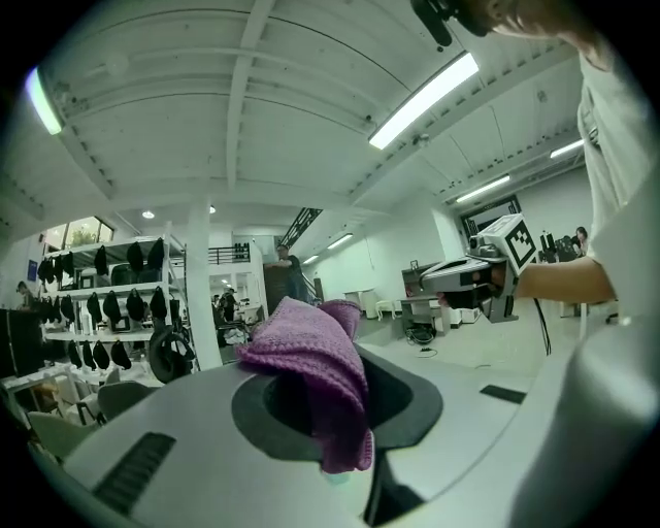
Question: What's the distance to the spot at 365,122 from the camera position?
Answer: From the lens, the spot at 365,122 is about 1.37 m away.

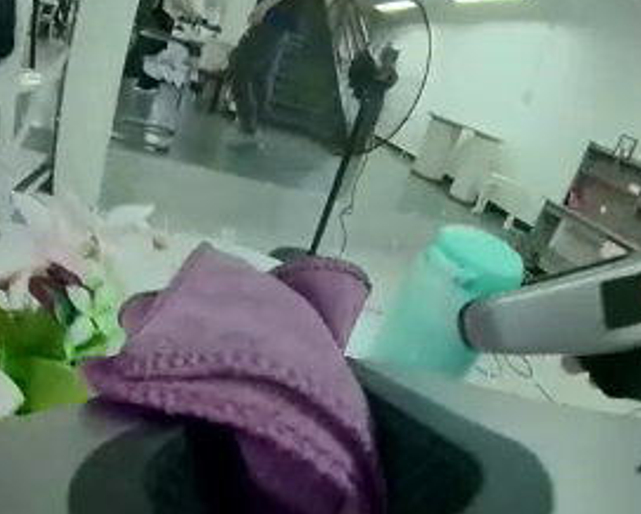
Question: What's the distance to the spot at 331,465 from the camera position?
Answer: From the lens, the spot at 331,465 is about 0.08 m away.

